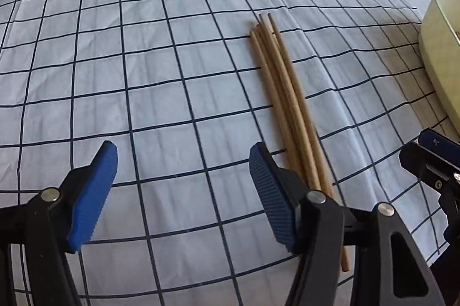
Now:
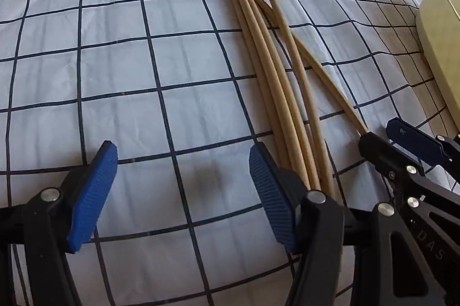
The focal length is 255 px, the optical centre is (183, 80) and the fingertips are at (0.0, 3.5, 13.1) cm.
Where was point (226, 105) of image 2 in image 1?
[246, 132]
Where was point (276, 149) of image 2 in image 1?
[289, 164]
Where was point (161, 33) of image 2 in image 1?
[192, 75]
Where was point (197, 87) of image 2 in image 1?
[223, 118]
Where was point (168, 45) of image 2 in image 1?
[198, 85]
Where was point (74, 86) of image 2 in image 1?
[125, 120]
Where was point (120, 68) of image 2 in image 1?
[161, 105]
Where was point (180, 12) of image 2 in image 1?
[206, 56]
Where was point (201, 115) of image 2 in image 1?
[227, 139]
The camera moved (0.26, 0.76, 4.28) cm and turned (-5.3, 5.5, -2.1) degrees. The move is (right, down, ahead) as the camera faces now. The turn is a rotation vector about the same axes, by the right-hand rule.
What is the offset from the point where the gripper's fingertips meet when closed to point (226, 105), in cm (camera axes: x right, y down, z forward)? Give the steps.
In image 1: (246, 132)
Lens distortion: small
Without the rotation = (246, 132) rotated by (5.3, -5.5, 2.1) degrees = (218, 109)
Parallax in x = 218 - 226 = -8 px, too small to triangulate
Estimated depth ≈ 14.7 cm
Right of the camera = (x - centre x) * depth / focal length = (226 - 183) * 14.7 / 255 = 2.5 cm
Down from the camera = (y - centre y) * depth / focal length = (105 - 80) * 14.7 / 255 = 1.4 cm
Offset = (right, down, depth) - fingertips = (2.5, 1.4, 14.7) - (0.0, 3.5, 13.1) = (2.5, -2.1, 1.6) cm
If I closed now, would that point be between the fingertips? no
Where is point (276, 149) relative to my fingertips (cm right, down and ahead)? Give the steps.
In image 1: (289, 164)
Lens distortion: too large to triangulate
Estimated depth ≈ 13.6 cm
Right of the camera ≈ 5.3 cm
Down from the camera ≈ 4.0 cm
Offset = (right, down, depth) - fingertips = (5.3, 4.0, 13.6) - (0.0, 3.5, 13.1) = (5.3, 0.5, 0.5) cm
If I closed now, would that point be between the fingertips? no
